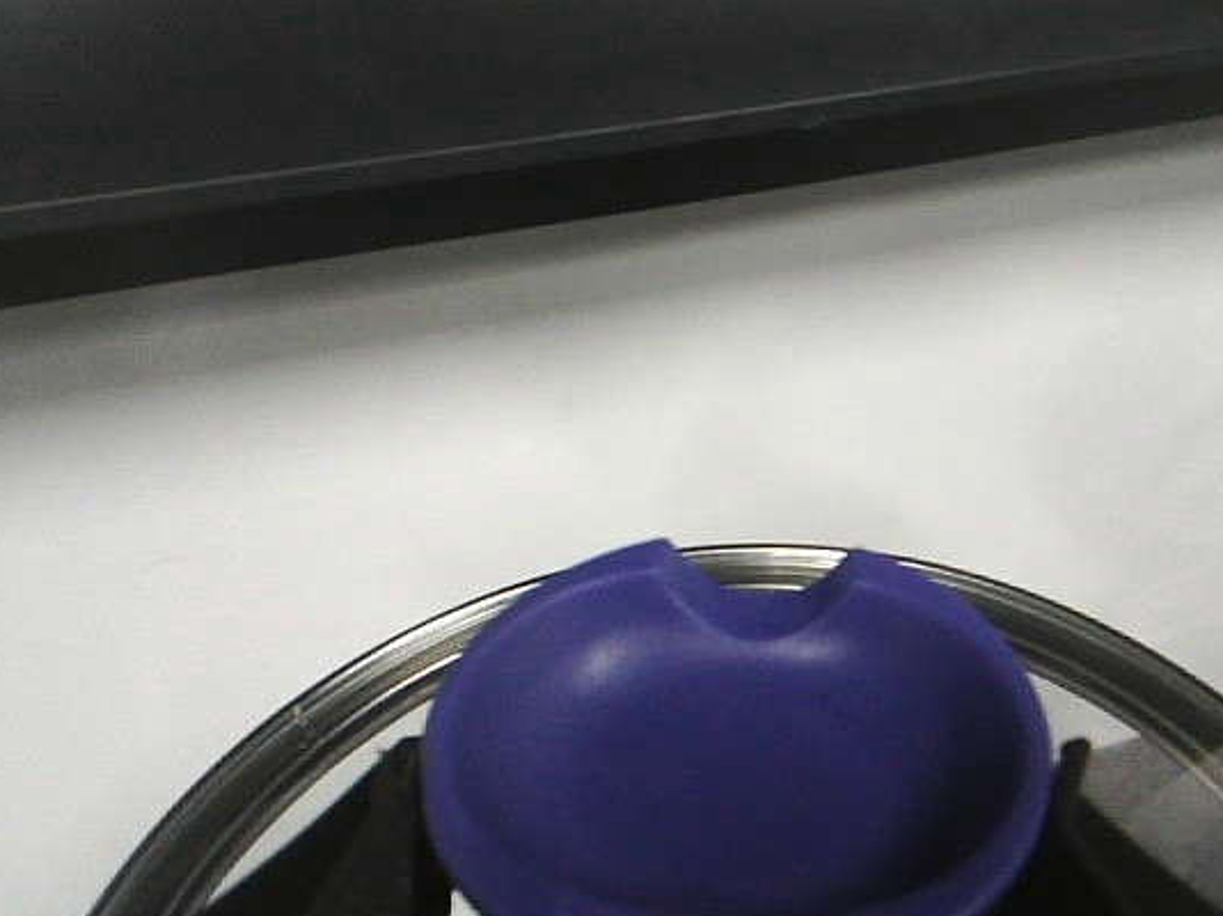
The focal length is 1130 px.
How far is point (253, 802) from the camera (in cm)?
15.3
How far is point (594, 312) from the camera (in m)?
0.363
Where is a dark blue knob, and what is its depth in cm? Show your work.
Location: (722, 798)
Edge pixels: (424, 765), (1046, 788)
Apparent size = sqrt((1046 - 424)^2 + (788 - 765)^2) = 622 px
Actual size: about 5.3 cm
Distance = focal length * actual size / apparent size = 1130 * 5.3 / 622 = 9.6 cm
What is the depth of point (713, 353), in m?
0.385
